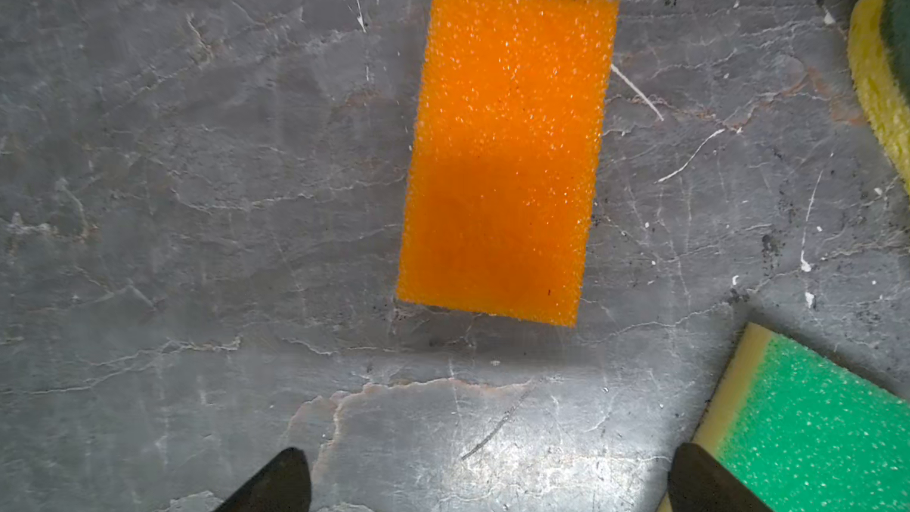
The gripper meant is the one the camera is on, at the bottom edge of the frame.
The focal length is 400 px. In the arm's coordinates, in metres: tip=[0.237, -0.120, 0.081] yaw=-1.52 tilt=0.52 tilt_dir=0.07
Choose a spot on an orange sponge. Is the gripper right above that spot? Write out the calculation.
Orange sponge: at (507, 148)
Going straight down, the gripper lands at: (492, 391)
Error right in the picture ≈ 0.007 m
Error up in the picture ≈ 0.089 m
Picture right, in the arm's axes = (cos(yaw), sin(yaw)) = (cos(-1.52), sin(-1.52)) = (0.051, -0.999)
Picture up, in the arm's axes = (-sin(yaw), cos(yaw)) = (0.999, 0.051)
Move = error right × picture right + error up × picture up = 0.007 × (0.051, -0.999) + 0.089 × (0.999, 0.051) = (0.089, -0.002) m
Goal = tip + move = (0.237, -0.120) + (0.089, -0.002) = (0.326, -0.122) m
Distance to move = √(0.089² + (-0.002)²) = 0.089 m
Lined up (within 0.02 m)? 0.089 ≥ 0.02, so no
